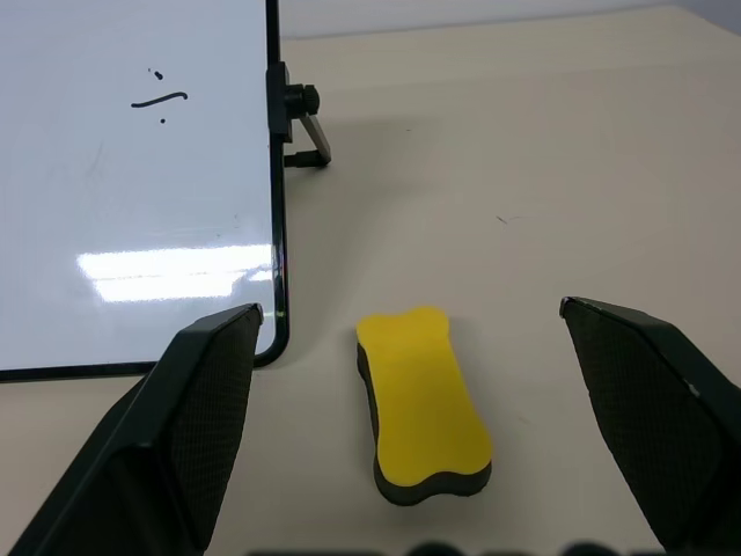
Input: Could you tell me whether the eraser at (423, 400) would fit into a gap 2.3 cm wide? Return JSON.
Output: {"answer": false}
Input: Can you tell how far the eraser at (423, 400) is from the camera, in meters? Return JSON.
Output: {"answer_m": 0.153}
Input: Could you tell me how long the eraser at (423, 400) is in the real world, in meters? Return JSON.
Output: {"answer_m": 0.066}
